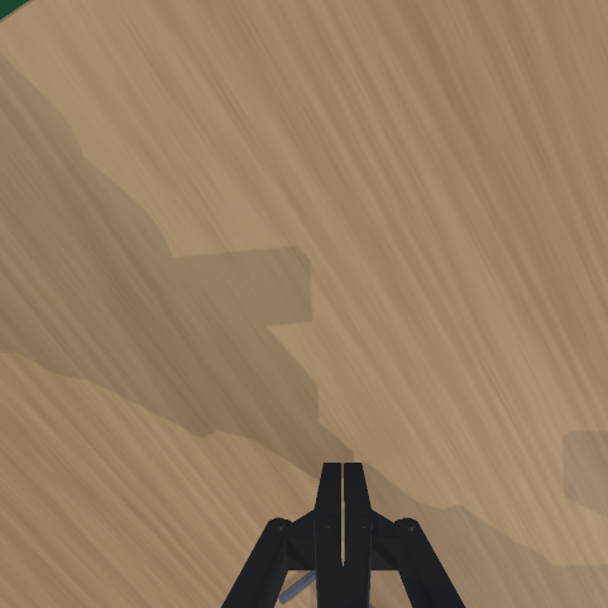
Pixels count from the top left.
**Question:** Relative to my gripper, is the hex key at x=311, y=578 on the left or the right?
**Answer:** Left

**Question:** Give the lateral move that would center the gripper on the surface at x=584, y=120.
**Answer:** Right 8.7 cm

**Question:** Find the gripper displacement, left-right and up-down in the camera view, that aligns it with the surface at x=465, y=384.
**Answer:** Right 5.0 cm / up 3.7 cm

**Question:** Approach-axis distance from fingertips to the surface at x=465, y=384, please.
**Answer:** 0.9 cm

